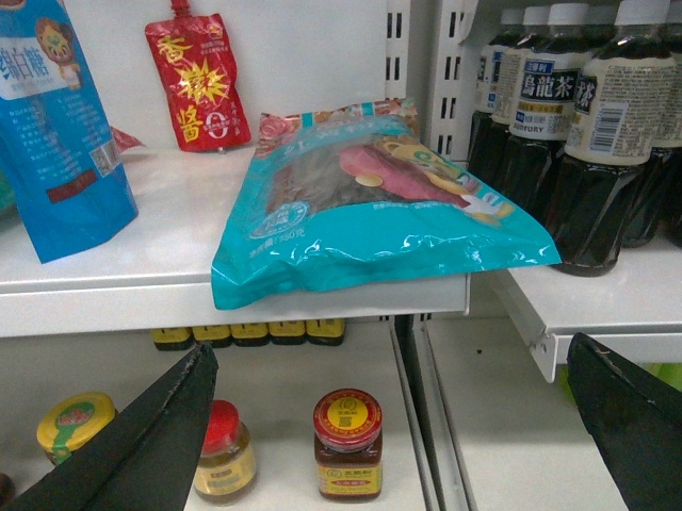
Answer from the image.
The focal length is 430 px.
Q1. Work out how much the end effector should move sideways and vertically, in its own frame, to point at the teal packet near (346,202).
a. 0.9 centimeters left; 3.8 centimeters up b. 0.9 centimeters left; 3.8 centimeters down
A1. b

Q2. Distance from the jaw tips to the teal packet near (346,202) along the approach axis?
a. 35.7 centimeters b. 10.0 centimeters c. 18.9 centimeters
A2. c

